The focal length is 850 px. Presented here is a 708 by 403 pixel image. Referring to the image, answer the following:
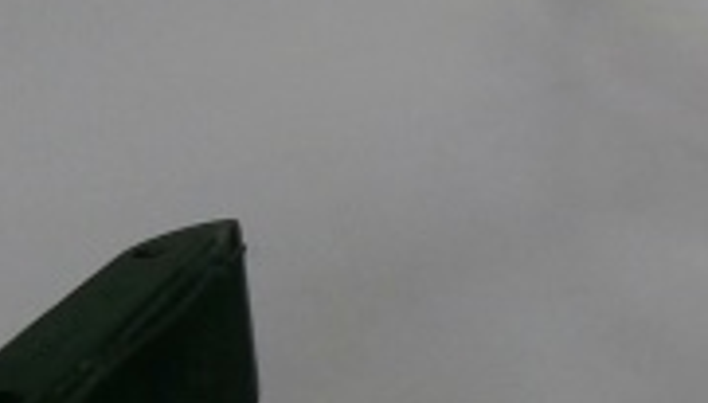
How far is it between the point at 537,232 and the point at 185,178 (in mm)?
88

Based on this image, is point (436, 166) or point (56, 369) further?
point (436, 166)

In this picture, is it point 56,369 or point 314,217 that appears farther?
point 314,217

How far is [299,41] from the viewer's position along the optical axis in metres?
0.259

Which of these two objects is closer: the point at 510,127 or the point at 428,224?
the point at 428,224

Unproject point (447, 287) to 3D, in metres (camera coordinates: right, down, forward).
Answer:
(0.022, 0.020, 0.193)

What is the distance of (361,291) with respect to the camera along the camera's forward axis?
0.194 m

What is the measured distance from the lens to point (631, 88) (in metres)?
0.234

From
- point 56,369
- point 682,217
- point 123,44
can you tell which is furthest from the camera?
point 123,44

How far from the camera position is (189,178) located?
0.224 metres

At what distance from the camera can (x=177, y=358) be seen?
8.2 centimetres

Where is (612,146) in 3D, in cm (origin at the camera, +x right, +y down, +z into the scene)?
(6.9, -1.5, 21.9)

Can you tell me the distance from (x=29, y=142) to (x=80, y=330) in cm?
17.3

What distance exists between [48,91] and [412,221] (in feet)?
0.360

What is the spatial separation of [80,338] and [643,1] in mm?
231

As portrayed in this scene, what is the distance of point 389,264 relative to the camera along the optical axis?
0.199 metres

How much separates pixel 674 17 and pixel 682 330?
0.120m

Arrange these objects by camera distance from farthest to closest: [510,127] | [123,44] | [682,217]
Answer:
[123,44] > [510,127] > [682,217]

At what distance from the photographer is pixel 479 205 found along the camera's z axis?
0.209m

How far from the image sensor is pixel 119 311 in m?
0.079

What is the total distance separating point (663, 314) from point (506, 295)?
0.117ft

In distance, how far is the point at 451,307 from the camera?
0.620 feet

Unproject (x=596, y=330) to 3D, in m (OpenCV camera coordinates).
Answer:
(0.053, 0.028, 0.180)
